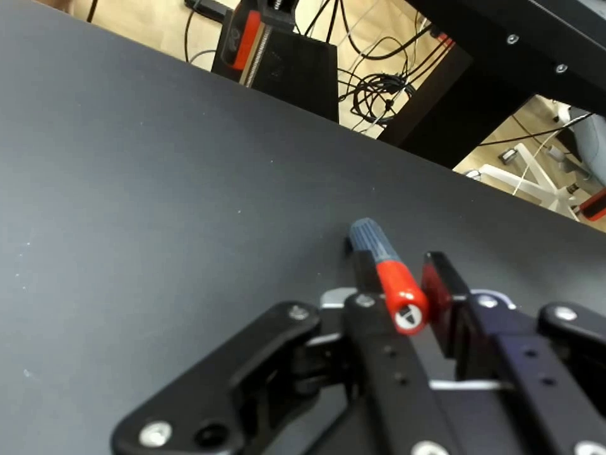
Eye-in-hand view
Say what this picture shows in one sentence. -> A black robot gripper is at a red marker with a bluish-grey cap above a dark tabletop, with cables and equipment visible beyond the table's edge.
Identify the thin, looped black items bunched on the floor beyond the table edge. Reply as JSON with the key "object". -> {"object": "cables"}
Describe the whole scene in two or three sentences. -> A black gripper with exposed screws reaches in from the bottom of the view, with a red and bluish-grey marker at its fingers. Below it is a dark, mostly bare tabletop with a few light specks. Past the table's edge are a light wood-toned floor, tangled black cables, dark equipment and a white wheeled base.
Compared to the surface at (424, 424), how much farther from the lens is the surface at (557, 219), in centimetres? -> 34.3 cm
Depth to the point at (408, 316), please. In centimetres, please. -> 15.1 cm
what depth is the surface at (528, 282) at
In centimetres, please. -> 34.1 cm
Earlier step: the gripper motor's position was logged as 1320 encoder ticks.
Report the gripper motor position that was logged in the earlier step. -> The gripper motor position was logged as 1320 encoder ticks.
